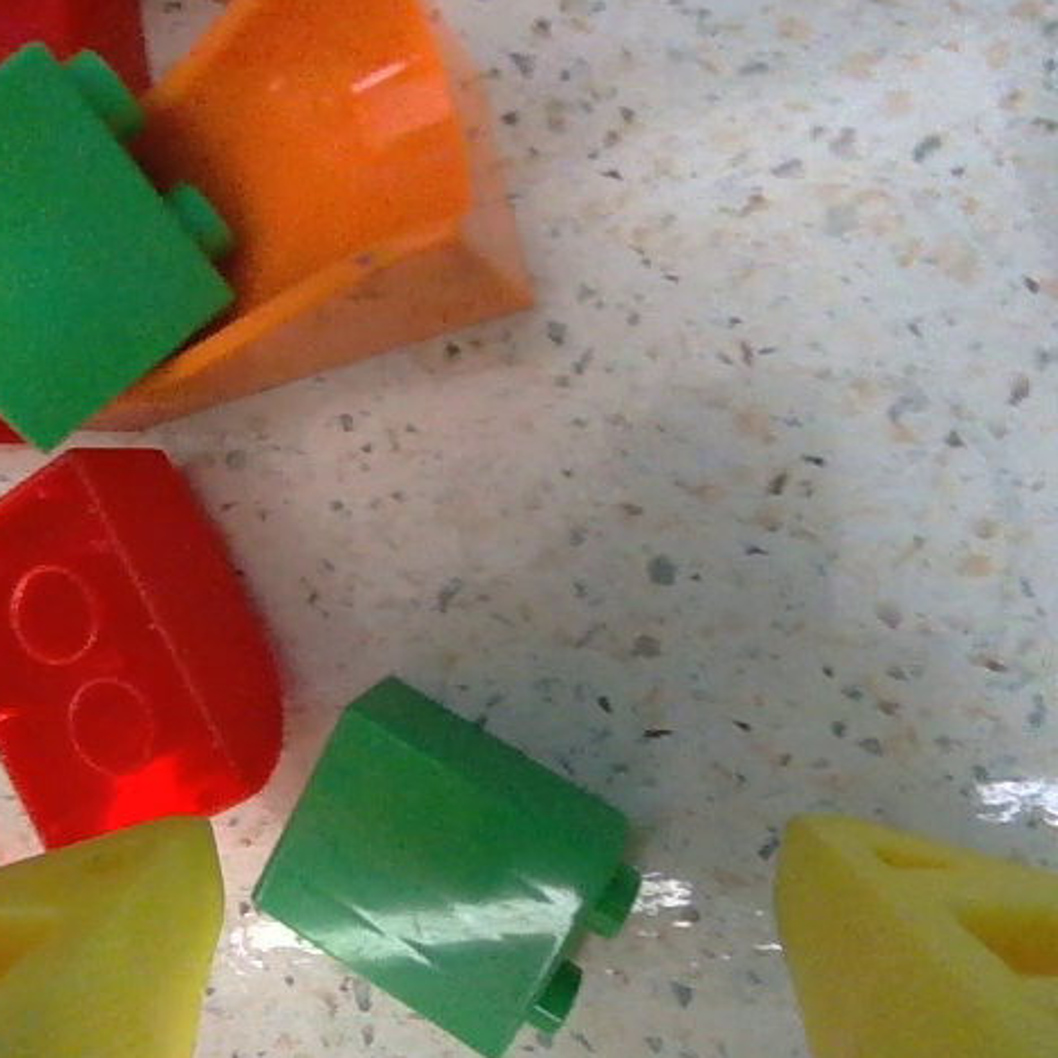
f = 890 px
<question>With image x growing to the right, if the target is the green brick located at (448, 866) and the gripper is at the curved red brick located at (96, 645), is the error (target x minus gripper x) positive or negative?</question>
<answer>Positive</answer>
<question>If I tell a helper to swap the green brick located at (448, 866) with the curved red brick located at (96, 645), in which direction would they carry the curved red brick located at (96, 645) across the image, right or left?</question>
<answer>Right</answer>
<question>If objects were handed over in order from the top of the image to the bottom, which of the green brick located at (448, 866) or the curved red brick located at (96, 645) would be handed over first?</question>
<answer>The curved red brick</answer>
